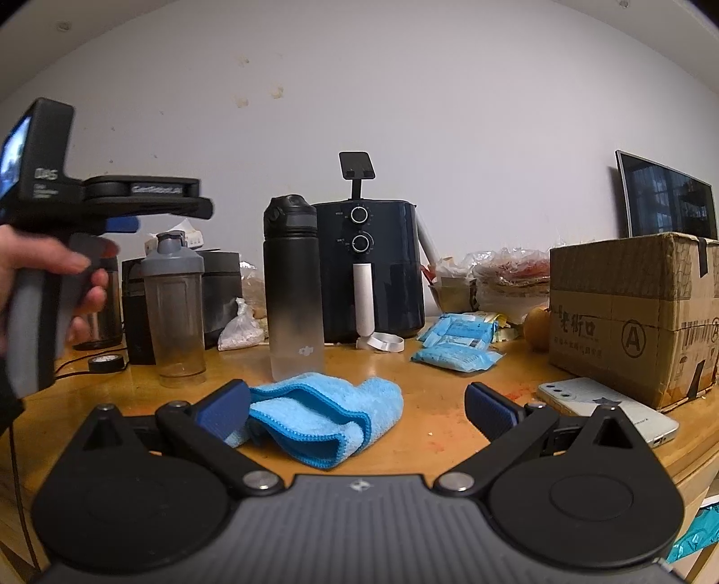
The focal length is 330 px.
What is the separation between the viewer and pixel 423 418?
11.80 inches

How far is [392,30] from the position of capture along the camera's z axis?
3.317 ft

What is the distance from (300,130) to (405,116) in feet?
1.23

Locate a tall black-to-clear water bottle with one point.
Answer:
(295, 288)

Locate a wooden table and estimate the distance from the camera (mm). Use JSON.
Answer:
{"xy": [441, 431], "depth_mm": 268}

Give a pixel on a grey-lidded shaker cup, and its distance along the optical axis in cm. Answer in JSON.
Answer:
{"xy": [175, 310], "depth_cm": 39.3}

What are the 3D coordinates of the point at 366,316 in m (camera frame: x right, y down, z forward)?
(0.015, 0.024, 0.592)

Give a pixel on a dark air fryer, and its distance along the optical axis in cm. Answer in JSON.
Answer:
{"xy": [371, 270], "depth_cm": 60.1}

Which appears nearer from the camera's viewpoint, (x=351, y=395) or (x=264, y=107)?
(x=351, y=395)

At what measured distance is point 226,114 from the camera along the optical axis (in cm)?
103.5

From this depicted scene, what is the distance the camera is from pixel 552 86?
1.03 metres

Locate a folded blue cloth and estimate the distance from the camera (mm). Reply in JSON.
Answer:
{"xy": [328, 418], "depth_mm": 239}

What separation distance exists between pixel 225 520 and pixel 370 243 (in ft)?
2.01

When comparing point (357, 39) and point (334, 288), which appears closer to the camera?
point (334, 288)

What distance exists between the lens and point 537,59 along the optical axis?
1.02m

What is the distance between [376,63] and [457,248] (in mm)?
770

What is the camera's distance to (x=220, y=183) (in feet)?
3.47

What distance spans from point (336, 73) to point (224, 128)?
461mm

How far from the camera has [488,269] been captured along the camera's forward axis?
0.60m

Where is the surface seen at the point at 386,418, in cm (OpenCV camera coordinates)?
(2.4, 9.3, 25.9)

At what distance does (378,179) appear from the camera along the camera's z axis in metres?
1.07
